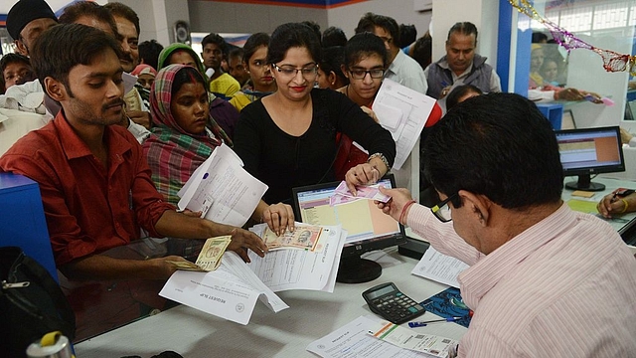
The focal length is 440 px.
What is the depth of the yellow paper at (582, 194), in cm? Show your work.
Edges: (571, 193), (594, 195)
True size ≈ 13.1 cm
Size in pixels = √((594 - 571)² + (195 - 193)²) = 23 px
Distance from the camera = focal length × true size / size in pixels = 440 × 13.1 / 23 = 250.6 cm
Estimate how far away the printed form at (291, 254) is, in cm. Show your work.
Edges: (248, 253), (341, 253)
True size ≈ 27.4 cm
Size in pixels = 341 - 248 = 93 px
Distance from the camera = focal length × true size / size in pixels = 440 × 27.4 / 93 = 129.6 cm
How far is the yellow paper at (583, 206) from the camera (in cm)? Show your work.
Edges: (566, 203), (597, 207)
True size ≈ 16.2 cm
Size in pixels = √((597 - 566)² + (207 - 203)²) = 31 px
Distance from the camera = focal length × true size / size in pixels = 440 × 16.2 / 31 = 229.9 cm
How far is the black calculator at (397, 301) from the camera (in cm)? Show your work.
Edges: (370, 287), (412, 320)
True size ≈ 15.4 cm
Size in pixels = √((412 - 370)² + (320 - 287)²) = 53 px
Distance from the camera = focal length × true size / size in pixels = 440 × 15.4 / 53 = 127.8 cm
